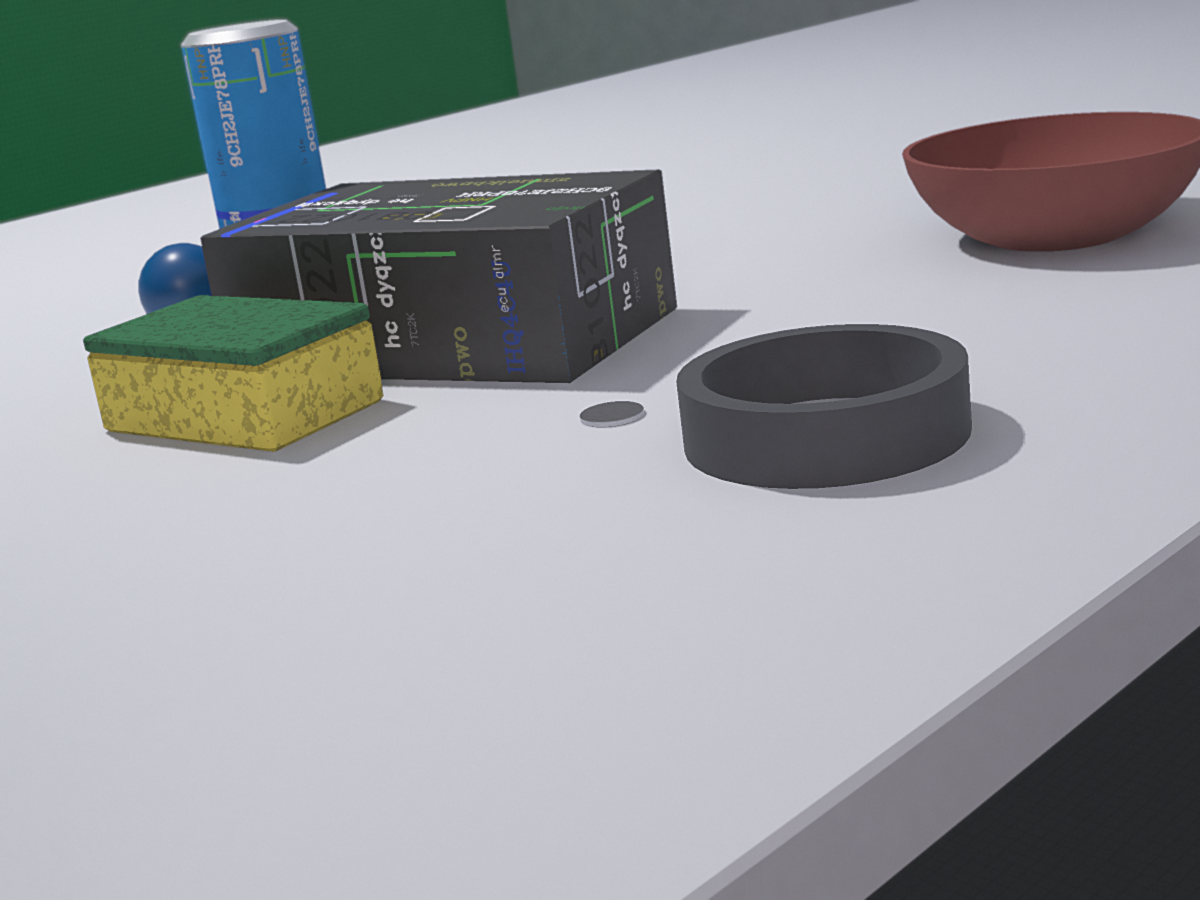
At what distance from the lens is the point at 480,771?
1.158 feet

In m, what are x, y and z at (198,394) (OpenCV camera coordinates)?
(-0.146, -0.020, 0.594)

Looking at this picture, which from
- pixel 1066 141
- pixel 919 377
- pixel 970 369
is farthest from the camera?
pixel 1066 141

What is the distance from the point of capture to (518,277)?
0.611m

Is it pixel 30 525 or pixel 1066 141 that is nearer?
pixel 30 525

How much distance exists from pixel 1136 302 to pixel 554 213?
0.736 feet

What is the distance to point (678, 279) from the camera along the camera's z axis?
753mm

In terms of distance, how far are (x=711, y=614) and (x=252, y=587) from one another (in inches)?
5.46

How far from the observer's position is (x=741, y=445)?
0.490 metres

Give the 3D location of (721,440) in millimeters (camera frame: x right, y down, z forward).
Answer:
(37, -3, 495)

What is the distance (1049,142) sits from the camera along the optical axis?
0.784 metres

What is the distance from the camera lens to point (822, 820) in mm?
324

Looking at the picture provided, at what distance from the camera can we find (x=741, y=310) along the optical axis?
687 millimetres

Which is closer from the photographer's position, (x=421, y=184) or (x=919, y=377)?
(x=919, y=377)

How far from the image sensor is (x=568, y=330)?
614mm

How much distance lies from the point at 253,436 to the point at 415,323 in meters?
0.087

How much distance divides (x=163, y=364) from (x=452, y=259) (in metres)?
0.114

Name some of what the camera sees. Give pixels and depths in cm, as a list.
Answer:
- coin [611, 414]: 56.9 cm
- box [469, 268]: 61.9 cm
